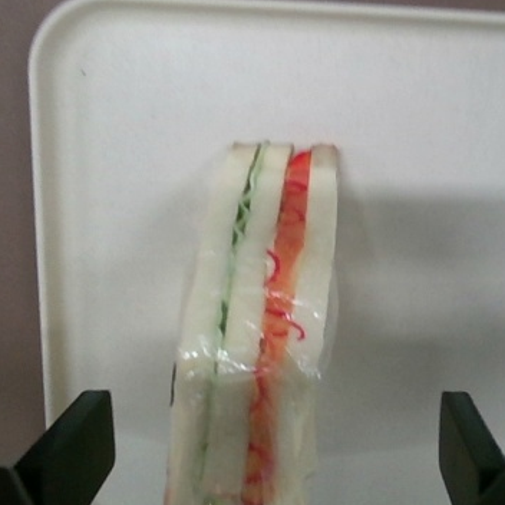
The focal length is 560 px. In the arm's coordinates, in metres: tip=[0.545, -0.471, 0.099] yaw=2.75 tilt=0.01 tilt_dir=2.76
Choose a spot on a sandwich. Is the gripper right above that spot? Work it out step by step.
Sandwich: pixel (254, 330)
Where the gripper would land: (282, 384)
Gap right in the picture ≈ -0.010 m
Gap up in the picture ≈ 0.013 m
Picture right, in the arm's axes = (cos(yaw), sin(yaw)) = (cos(2.75), sin(2.75)) = (-0.924, 0.382)
Picture up, in the arm's axes = (-sin(yaw), cos(yaw)) = (-0.382, -0.924)
Move = gap right × picture right + gap up × picture up = -0.010 × (-0.924, 0.382) + 0.013 × (-0.382, -0.924) = (0.004, -0.016) m
New position = tip + move = (0.545, -0.471) + (0.004, -0.016) = (0.549, -0.487) m
Length of the move = √(0.004² + (-0.016)²) = 0.016 m
Lined up (within 0.02 m)? 0.016 < 0.02, so yes
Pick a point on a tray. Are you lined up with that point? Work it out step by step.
Tray: pixel (504, 228)
Where the gripper would land: (282, 384)
Gap right in the picture ≈ 0.096 m
Gap up in the picture ≈ 0.032 m
Picture right, in the arm's axes = (cos(yaw), sin(yaw)) = (cos(2.75), sin(2.75)) = (-0.924, 0.382)
Picture up, in the arm's axes = (-sin(yaw), cos(yaw)) = (-0.382, -0.924)
Move = gap right × picture right + gap up × picture up = 0.096 × (-0.924, 0.382) + 0.032 × (-0.382, -0.924) = (-0.101, 0.007) m
New position = tip + move = (0.545, -0.471) + (-0.101, 0.007) = (0.444, -0.464) m
Length of the move = √((-0.101)² + 0.007²) = 0.101 m
Lined up (within 0.02 m)? 0.101 ≥ 0.02, so no
